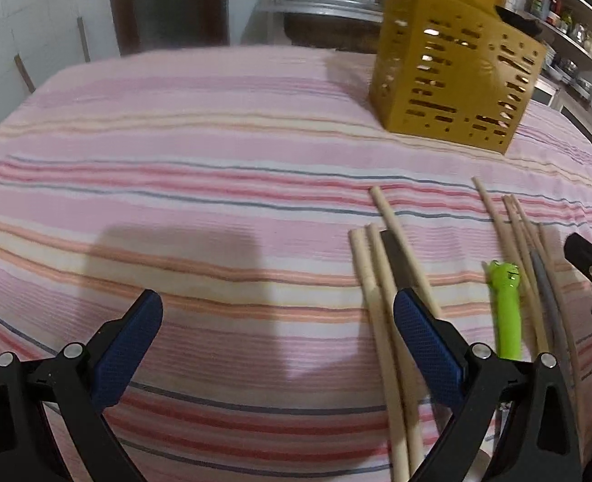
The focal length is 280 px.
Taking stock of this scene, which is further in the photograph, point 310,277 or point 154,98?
point 154,98

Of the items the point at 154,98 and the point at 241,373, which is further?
the point at 154,98

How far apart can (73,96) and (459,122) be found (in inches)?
16.81

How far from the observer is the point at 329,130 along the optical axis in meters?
0.21

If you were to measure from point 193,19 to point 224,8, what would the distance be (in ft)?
0.58

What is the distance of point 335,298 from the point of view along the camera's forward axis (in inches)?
5.18

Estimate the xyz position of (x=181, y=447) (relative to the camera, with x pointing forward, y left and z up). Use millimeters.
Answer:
(85, 43, -85)

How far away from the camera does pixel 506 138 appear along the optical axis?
0.22m

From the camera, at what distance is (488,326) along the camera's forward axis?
12.4 cm

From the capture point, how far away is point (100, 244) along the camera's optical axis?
5.18 inches

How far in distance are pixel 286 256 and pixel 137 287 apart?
78mm

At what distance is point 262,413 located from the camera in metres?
0.10

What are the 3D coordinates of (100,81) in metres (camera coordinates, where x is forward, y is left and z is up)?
(0.247, 0.244, 0.195)

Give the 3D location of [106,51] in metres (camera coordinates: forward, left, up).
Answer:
(1.078, 1.095, 1.082)

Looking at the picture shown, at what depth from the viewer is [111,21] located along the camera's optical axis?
93.7 cm

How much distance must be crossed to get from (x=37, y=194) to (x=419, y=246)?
267mm

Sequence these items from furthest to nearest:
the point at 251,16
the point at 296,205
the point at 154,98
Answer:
the point at 251,16 → the point at 154,98 → the point at 296,205

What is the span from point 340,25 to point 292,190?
3.088 ft

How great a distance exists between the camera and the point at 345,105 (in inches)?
9.28

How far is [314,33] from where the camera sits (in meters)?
0.81

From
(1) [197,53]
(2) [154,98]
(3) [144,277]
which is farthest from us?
(1) [197,53]

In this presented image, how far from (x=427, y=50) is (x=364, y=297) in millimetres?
184
